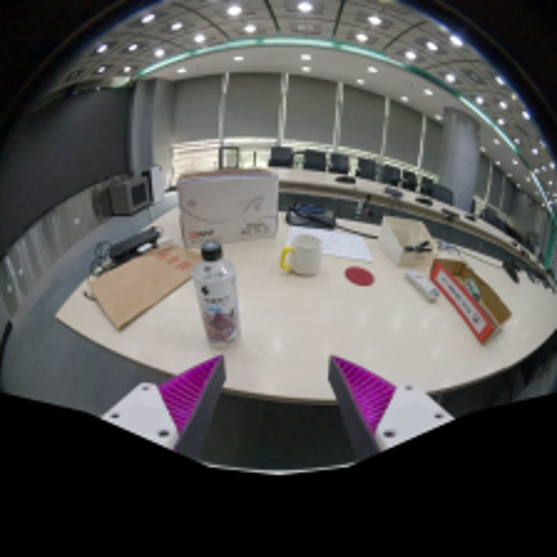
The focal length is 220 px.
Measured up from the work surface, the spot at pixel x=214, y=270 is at 16 cm.
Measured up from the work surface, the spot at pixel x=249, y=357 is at 0 cm.
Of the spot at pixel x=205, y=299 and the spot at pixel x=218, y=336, the spot at pixel x=205, y=299 is higher.
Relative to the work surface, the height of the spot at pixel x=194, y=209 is 13 cm.
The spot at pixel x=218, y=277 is 15 cm above the work surface.
